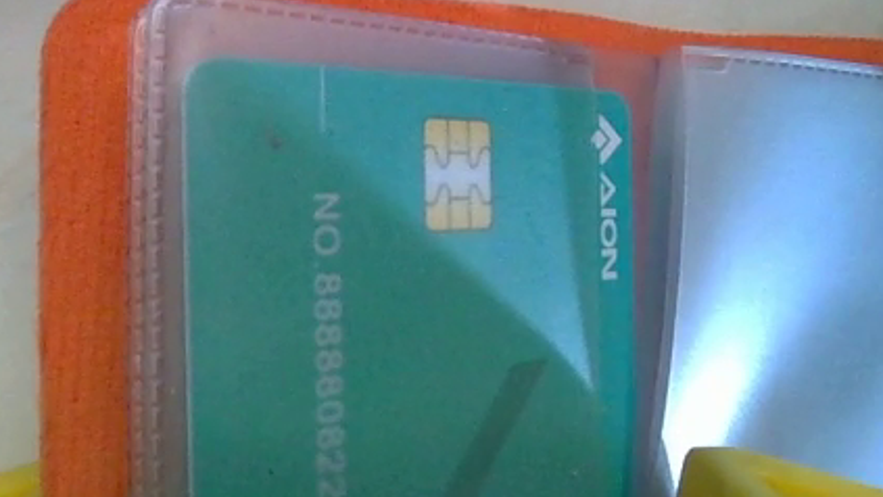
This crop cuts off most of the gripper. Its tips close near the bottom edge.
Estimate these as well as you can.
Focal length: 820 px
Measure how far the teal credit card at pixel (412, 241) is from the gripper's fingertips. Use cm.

about 3.4 cm

